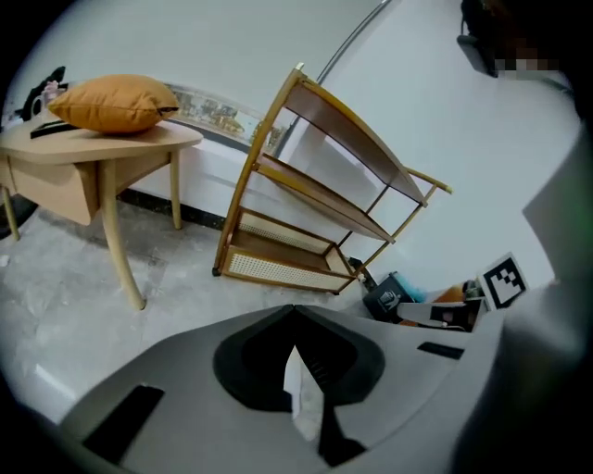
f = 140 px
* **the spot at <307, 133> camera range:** 503 mm
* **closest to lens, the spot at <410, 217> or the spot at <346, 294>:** the spot at <410, 217>
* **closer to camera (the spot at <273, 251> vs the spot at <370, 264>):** the spot at <273, 251>
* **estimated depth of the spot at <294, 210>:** 741 mm
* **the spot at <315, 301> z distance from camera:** 691 mm
